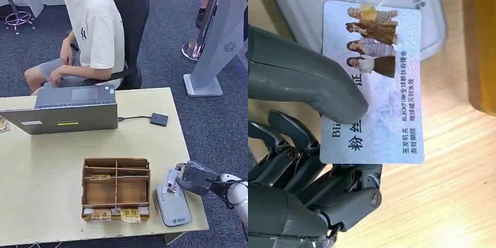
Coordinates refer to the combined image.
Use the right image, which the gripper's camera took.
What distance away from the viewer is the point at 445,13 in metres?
0.188

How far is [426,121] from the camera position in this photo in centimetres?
21.9

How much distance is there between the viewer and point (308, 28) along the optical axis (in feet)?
0.582

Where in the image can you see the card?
[373,82]

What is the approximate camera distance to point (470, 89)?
216 mm

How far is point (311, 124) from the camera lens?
0.685ft

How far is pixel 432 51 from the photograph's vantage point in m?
0.198

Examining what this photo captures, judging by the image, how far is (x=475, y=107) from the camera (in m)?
0.224
